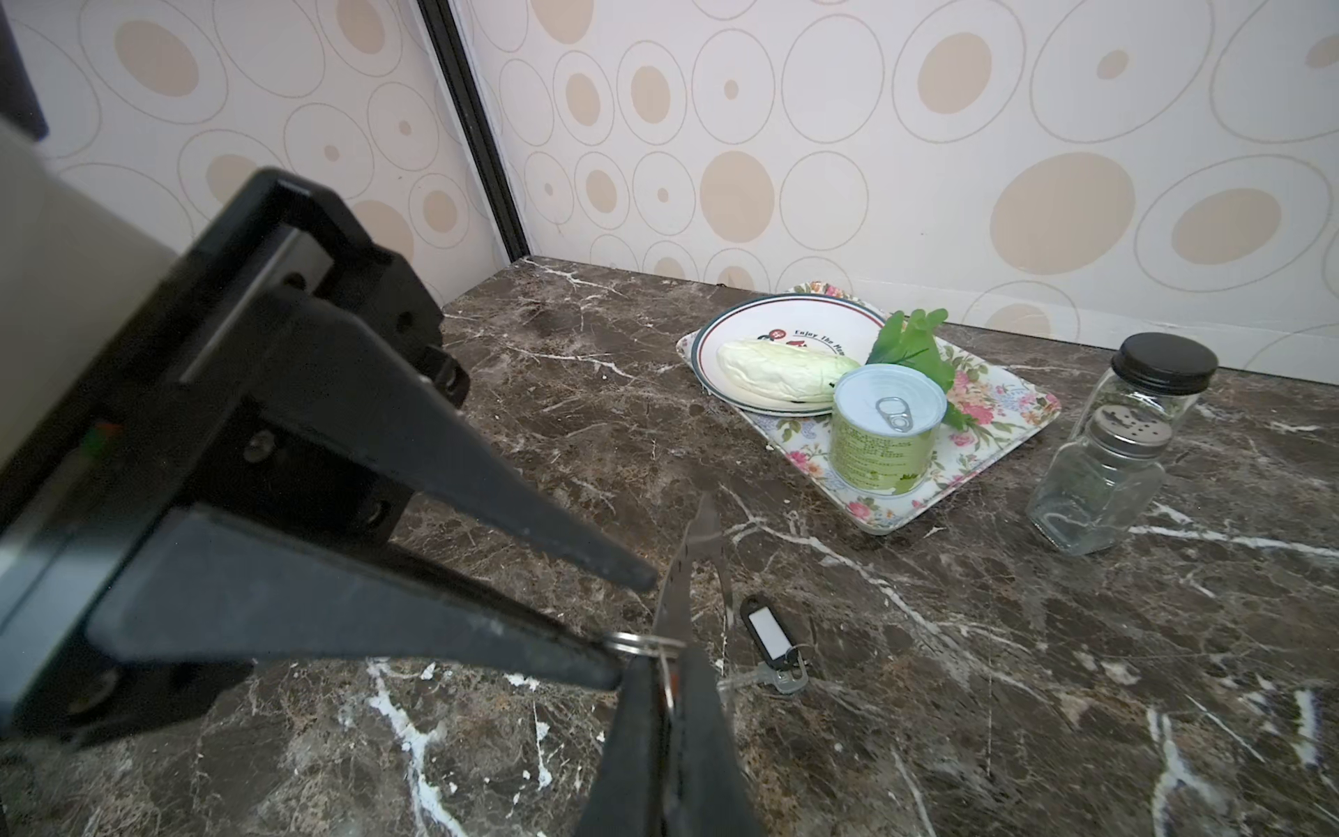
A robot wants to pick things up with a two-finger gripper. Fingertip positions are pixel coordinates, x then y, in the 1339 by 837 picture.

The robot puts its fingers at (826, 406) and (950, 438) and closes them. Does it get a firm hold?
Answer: Yes

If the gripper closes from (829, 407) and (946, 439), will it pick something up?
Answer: Yes

